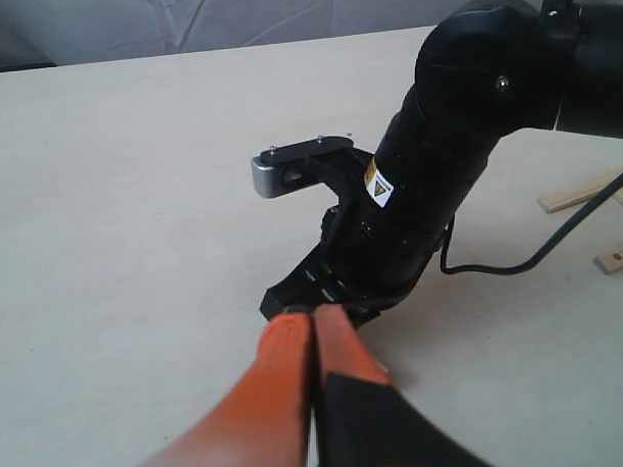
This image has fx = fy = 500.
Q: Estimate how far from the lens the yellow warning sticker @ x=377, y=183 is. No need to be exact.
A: Somewhere near 0.27 m.
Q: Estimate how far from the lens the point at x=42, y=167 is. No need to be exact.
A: Somewhere near 0.49 m.
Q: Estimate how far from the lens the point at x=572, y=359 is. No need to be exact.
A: Somewhere near 0.41 m.
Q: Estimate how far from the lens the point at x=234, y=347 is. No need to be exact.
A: Somewhere near 0.39 m.
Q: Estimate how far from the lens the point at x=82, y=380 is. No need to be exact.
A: Somewhere near 0.37 m.
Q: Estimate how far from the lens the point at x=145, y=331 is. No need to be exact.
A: Somewhere near 0.40 m.
